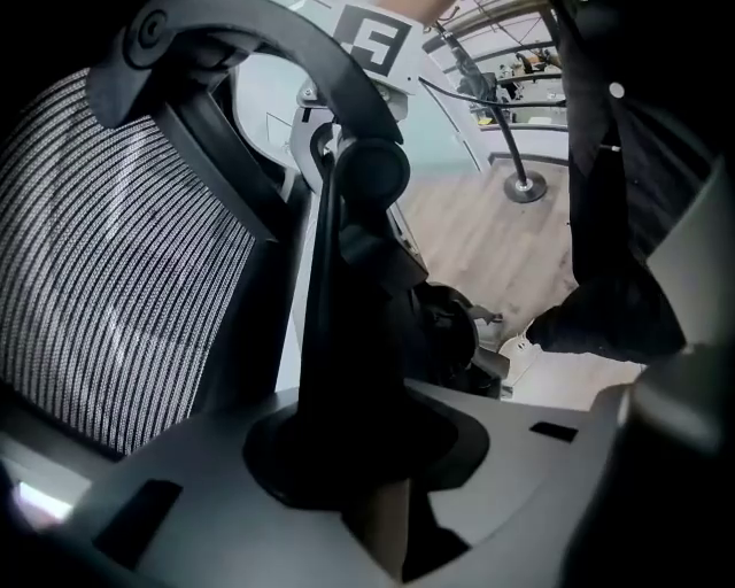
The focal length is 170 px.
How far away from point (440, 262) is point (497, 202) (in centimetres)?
57.8

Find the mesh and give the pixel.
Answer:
[103, 265]

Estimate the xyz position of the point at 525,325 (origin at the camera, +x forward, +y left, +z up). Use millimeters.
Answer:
(674, -784, -158)

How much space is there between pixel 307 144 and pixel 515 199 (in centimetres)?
129.9

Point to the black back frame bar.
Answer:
[343, 343]

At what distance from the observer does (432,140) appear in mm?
1067

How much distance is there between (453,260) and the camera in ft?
3.566

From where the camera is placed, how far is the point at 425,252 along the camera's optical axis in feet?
4.190

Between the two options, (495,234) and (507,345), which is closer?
(507,345)

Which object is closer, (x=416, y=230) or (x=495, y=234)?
(x=495, y=234)

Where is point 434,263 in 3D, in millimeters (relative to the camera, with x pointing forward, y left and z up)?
(1189, -488, 218)

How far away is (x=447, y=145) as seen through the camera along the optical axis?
3.345ft

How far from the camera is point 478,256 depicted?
3.139ft

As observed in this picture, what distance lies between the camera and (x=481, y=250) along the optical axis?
0.945 metres

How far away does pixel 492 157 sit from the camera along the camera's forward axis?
3.192 ft

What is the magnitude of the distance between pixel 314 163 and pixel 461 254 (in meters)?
1.136

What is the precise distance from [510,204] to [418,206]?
80.7 centimetres

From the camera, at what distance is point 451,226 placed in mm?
1157
